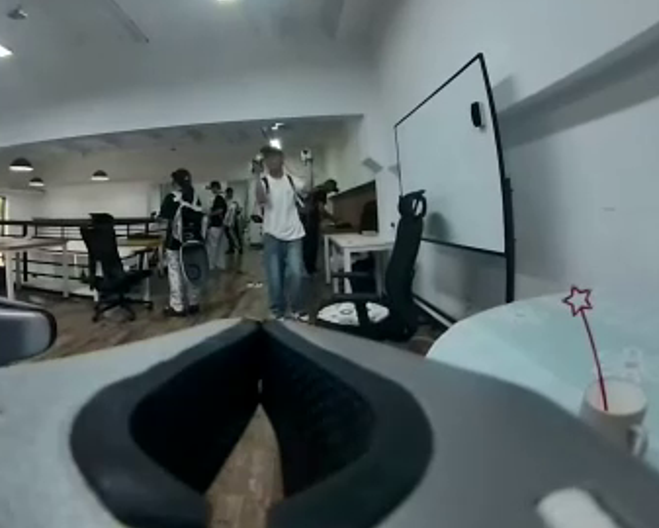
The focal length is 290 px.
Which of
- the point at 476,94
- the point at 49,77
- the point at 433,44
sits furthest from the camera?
the point at 49,77

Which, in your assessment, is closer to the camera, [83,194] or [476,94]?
[476,94]

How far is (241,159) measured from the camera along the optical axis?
15.194 feet

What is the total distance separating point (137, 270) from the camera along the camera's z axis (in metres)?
2.885

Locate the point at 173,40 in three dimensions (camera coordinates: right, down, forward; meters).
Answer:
(-1.920, -2.771, 2.665)

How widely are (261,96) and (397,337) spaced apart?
288.9cm

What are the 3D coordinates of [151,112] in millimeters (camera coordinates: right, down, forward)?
(-2139, -1763, 2827)

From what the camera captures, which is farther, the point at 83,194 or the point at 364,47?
the point at 83,194

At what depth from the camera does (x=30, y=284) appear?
120.70 inches

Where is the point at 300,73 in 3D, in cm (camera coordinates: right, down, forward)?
(-27.5, -223.4, 302.4)

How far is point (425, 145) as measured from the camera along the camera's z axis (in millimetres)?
1897

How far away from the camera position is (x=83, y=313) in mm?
2647

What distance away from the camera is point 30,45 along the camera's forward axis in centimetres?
191.0

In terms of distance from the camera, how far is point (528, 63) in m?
1.032

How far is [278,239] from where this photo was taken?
2.773 m

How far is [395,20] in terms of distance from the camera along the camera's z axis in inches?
85.98

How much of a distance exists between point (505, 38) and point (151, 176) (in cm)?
493.3

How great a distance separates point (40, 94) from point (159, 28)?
7.084ft

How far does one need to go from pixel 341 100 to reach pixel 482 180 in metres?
2.403

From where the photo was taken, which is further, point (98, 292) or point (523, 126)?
point (98, 292)

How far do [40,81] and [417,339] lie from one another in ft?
18.607

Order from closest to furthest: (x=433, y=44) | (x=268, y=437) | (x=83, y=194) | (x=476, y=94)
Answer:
(x=476, y=94)
(x=268, y=437)
(x=433, y=44)
(x=83, y=194)

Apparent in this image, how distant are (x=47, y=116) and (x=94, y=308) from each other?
2.751 metres
